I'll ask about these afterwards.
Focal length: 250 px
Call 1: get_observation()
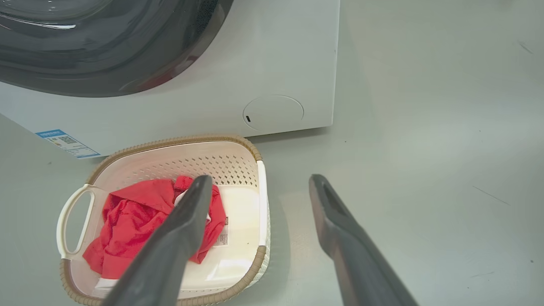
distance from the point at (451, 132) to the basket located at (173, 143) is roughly four hundred ninety-five millimetres
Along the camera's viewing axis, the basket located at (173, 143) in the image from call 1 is three hundred ninety-four millimetres out.
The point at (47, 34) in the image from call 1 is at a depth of three hundred three millimetres.
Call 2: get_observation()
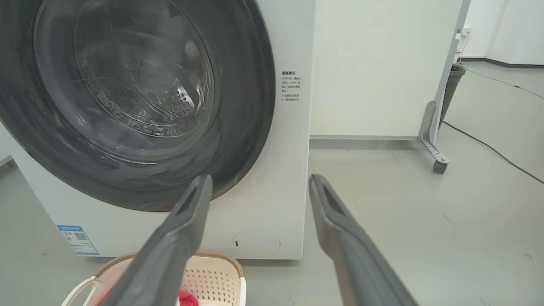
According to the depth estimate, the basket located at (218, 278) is four hundred ninety-five millimetres from the camera.
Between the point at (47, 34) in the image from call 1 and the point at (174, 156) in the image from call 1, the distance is two hundred nineteen millimetres.
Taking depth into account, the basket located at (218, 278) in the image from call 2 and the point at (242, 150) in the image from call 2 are two hundred eighty-one millimetres apart.
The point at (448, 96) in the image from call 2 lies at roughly one thousand one hundred eighty-eight millimetres from the camera.
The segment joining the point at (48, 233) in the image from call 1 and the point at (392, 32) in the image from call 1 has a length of nine hundred fifty-seven millimetres.
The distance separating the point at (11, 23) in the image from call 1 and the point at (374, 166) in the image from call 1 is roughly five hundred sixty-seven millimetres.
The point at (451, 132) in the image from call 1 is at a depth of four hundred sixty-four millimetres.
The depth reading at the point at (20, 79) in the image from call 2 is four hundred four millimetres.
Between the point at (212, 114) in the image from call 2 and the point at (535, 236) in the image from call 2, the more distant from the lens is the point at (535, 236) in the image from call 2.
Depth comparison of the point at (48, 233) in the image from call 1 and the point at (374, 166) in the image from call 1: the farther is the point at (48, 233) in the image from call 1.
